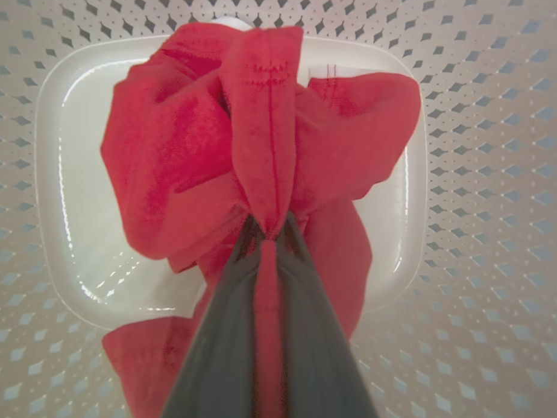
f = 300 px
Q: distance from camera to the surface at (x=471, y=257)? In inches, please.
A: 7
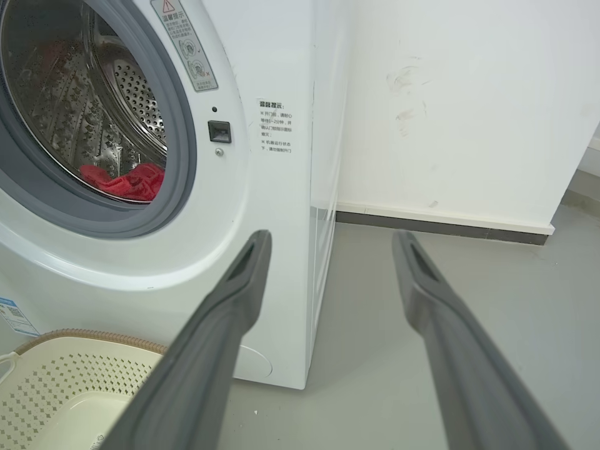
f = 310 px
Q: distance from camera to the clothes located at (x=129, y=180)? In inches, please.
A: 20
